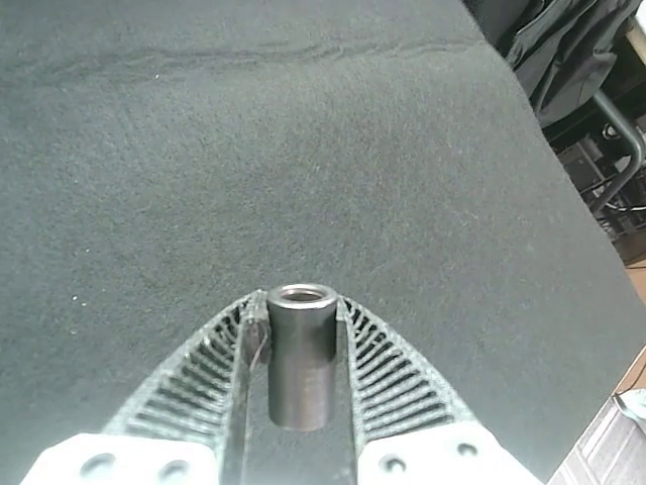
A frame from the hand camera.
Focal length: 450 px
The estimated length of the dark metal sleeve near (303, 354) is 0.041 metres.
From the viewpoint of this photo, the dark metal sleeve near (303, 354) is 0.125 metres away.
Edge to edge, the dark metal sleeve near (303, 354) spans 0.018 metres.
